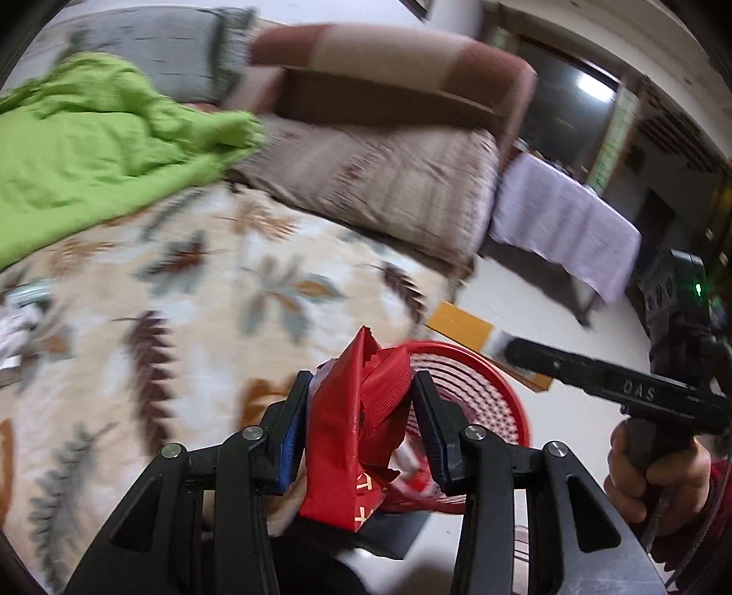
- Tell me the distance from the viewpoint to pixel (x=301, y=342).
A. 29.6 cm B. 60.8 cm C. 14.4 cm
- A
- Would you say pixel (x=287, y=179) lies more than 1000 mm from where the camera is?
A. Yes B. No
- B
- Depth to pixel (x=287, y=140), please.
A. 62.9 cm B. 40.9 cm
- A
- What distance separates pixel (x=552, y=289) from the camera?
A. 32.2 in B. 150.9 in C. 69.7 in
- C
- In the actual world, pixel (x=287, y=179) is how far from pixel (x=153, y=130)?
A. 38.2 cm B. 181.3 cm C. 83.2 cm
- A
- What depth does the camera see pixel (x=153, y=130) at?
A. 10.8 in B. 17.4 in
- B
